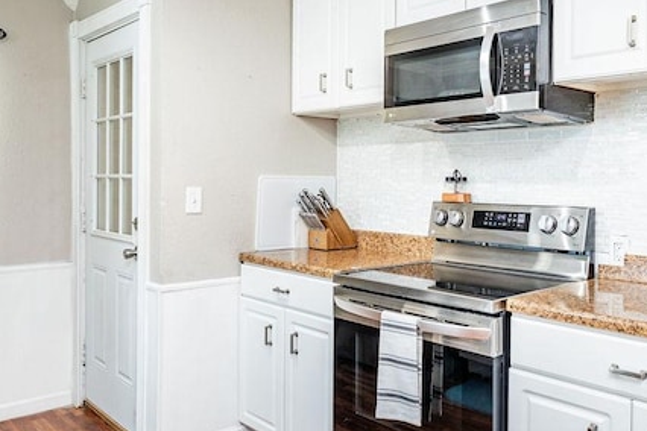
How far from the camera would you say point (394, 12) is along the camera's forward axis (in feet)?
8.15

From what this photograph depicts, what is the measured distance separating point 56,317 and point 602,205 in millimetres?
2809

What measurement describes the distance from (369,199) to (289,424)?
44.2 inches

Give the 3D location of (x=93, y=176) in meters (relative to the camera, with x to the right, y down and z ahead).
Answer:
(-1.22, -0.21, 3.34)

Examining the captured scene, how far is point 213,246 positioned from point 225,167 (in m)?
0.36

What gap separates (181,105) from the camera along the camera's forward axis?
2.67 meters

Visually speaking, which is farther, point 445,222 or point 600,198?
point 445,222

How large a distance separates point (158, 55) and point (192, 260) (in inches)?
34.7

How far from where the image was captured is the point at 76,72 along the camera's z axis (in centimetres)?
338

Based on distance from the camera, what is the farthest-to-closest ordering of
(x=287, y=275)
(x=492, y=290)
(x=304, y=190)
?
(x=304, y=190) → (x=287, y=275) → (x=492, y=290)

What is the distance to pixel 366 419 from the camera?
7.00 ft

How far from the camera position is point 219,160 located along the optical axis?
9.18 feet

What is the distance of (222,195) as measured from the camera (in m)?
2.81

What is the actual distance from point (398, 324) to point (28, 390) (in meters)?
2.34

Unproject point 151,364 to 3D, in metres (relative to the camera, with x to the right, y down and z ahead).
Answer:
(-0.74, 0.64, 2.67)

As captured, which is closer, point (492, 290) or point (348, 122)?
point (492, 290)

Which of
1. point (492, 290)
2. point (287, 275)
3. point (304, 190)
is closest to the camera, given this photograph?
point (492, 290)

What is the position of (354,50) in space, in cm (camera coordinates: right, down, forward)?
(14, -71, 267)

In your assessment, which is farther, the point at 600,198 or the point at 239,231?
the point at 239,231

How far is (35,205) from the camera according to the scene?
3.33m

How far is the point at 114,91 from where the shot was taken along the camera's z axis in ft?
10.3

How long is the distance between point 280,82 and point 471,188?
3.53ft

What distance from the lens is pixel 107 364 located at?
10.4ft
